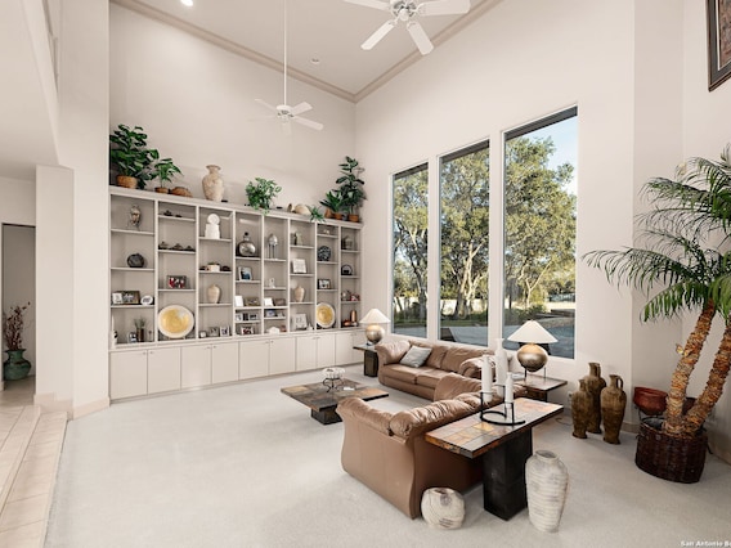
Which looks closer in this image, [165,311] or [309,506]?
[309,506]

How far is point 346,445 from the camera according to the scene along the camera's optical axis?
314 cm

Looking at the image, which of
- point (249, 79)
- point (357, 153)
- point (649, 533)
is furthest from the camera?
point (357, 153)

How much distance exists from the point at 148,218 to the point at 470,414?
5.32m

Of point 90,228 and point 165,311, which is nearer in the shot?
point 90,228

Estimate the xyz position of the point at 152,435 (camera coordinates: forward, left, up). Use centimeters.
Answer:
(407, 221, -168)

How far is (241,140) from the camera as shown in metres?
6.87

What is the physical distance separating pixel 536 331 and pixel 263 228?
4.56 meters

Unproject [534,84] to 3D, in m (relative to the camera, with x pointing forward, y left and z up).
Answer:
(4.92, -2.21, 2.48)

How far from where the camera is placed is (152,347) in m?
5.48

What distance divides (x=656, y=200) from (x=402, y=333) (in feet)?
14.5

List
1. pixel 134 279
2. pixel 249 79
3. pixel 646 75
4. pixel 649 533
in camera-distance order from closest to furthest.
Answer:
pixel 649 533 < pixel 646 75 < pixel 134 279 < pixel 249 79

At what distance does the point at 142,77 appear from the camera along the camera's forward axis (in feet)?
19.5

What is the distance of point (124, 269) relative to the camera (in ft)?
17.8

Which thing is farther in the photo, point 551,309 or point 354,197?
point 354,197

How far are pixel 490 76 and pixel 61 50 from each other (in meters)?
5.49

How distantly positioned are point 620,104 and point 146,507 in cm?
568

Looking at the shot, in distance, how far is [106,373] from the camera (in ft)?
16.6

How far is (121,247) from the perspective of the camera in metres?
5.64

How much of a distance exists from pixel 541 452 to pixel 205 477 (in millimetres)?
2589

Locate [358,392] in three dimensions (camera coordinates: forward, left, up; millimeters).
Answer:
(4467, 76, -1386)

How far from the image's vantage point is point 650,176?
3932 mm

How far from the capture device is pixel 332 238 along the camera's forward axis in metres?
7.77
